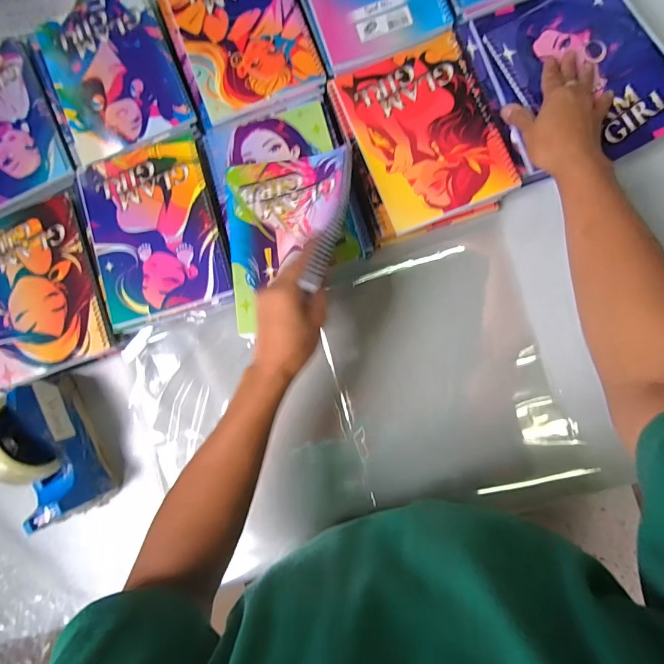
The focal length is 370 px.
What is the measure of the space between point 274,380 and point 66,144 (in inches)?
15.73

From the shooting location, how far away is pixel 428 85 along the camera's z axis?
42.5 cm

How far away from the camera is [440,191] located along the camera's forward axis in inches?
16.45

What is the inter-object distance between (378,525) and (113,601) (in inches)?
7.87

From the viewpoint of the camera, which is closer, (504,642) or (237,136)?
(504,642)

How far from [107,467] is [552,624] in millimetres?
465

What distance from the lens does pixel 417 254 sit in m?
0.467

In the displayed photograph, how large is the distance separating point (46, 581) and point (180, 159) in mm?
545

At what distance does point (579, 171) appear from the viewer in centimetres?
34.4

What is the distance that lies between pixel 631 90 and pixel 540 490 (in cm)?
46.1

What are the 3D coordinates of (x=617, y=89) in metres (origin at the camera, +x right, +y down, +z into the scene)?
(0.315, -0.269, 0.417)

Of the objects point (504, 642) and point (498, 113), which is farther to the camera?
point (498, 113)

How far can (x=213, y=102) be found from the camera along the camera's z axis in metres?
0.436

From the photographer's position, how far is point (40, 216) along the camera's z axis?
438 millimetres

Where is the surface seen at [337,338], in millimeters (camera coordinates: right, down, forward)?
(7, 8, 467)

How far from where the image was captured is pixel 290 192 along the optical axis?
427 millimetres

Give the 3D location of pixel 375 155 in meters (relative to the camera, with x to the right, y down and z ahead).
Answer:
(0.049, -0.202, 0.423)

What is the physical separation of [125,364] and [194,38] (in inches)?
16.07

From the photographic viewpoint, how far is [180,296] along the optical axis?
1.399 feet

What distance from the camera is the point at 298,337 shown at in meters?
0.334
